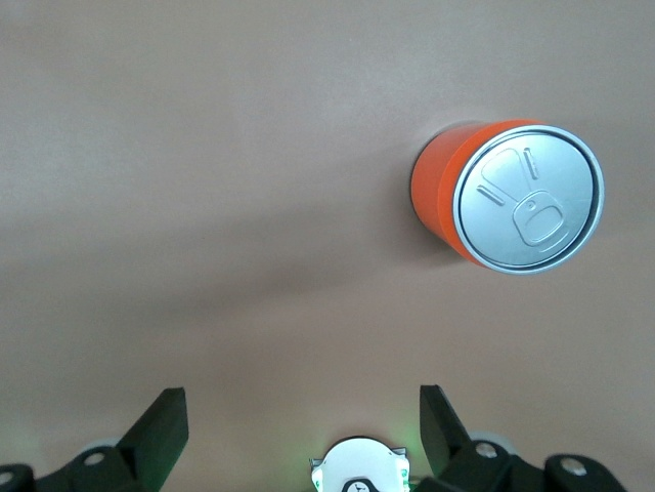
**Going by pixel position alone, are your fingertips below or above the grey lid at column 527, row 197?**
below

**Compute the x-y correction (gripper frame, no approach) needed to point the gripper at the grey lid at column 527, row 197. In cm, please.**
22.7 to the right / 8.3 up

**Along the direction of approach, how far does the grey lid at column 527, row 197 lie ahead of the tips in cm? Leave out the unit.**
27.2

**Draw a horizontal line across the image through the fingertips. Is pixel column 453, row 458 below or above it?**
below

